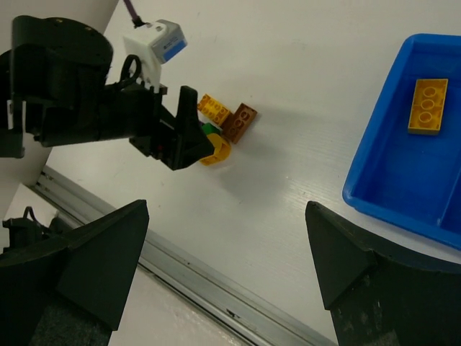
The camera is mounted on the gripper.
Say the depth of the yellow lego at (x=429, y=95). 34 cm
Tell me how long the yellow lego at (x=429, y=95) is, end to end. 7 cm
